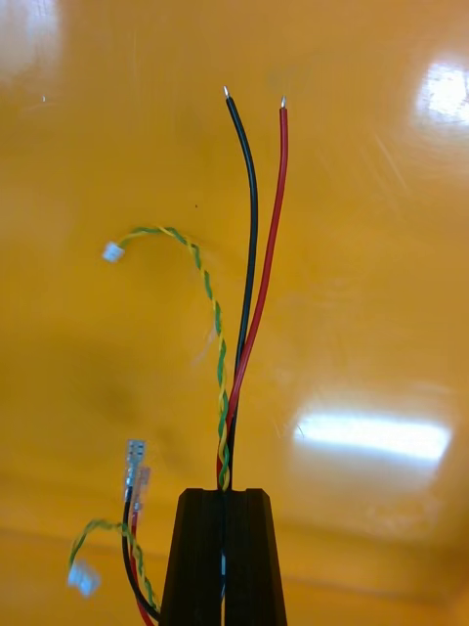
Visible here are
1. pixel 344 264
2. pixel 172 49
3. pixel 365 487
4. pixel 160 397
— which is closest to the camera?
pixel 172 49

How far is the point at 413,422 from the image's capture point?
6.47 inches

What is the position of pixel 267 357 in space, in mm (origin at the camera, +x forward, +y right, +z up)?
(152, 16, -18)

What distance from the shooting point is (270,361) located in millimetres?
152

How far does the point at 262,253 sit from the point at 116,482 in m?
0.13

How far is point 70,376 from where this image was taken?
0.16 m

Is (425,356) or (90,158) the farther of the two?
(425,356)

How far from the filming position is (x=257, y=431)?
167 mm

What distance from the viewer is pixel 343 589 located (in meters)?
0.21

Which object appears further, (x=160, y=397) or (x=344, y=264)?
(x=160, y=397)

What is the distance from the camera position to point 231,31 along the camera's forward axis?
107 mm

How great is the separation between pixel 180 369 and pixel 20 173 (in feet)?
0.29

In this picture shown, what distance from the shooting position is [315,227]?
0.427 ft

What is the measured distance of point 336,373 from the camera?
154 mm

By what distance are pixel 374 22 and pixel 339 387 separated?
122 mm

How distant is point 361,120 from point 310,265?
0.05 m

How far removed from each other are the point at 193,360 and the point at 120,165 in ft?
0.25

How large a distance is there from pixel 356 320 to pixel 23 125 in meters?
0.13

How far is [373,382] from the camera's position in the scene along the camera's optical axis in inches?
6.15

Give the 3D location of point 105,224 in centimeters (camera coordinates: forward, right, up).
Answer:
(13.0, -4.1, 3.0)

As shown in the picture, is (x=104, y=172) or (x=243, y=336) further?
(x=243, y=336)

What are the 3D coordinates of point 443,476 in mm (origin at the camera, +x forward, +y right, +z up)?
(177, 101, -76)

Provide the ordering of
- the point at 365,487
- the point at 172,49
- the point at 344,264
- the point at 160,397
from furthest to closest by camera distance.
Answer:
the point at 365,487 → the point at 160,397 → the point at 344,264 → the point at 172,49
